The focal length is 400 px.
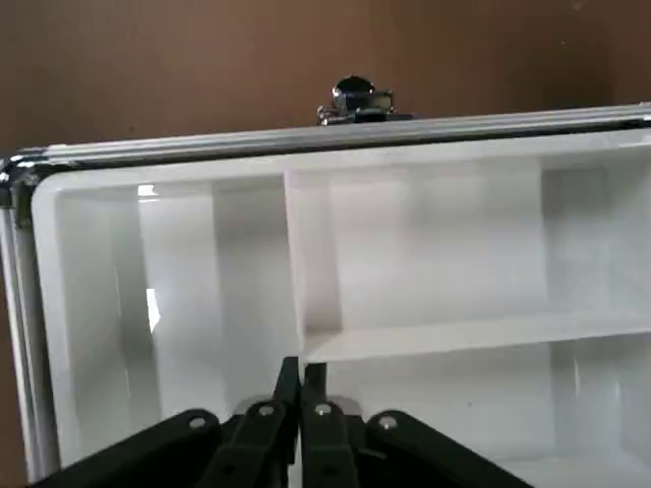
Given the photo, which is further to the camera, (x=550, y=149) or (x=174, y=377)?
(x=174, y=377)

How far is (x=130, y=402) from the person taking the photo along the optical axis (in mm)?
173

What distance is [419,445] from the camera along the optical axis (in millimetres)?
93

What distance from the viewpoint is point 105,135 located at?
242mm

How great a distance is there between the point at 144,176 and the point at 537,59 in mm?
261

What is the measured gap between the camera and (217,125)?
0.247 m

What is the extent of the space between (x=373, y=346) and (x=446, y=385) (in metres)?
0.043

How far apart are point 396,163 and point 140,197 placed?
11.0cm

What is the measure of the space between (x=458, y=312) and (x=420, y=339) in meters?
0.023

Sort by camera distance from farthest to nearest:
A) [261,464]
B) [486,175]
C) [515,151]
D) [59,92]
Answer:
[59,92]
[486,175]
[515,151]
[261,464]

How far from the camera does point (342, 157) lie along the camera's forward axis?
0.129m

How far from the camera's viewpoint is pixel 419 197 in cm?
17.1

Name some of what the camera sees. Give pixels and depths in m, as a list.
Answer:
- partition [437, 244]: 0.173 m

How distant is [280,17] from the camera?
0.247m

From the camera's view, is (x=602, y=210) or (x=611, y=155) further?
(x=602, y=210)

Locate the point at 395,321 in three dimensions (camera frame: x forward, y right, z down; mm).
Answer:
(173, 30, 32)

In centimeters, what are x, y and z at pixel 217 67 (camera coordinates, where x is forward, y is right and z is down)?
(24.6, -6.9, -11.4)

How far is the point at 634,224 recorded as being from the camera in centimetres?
15.8
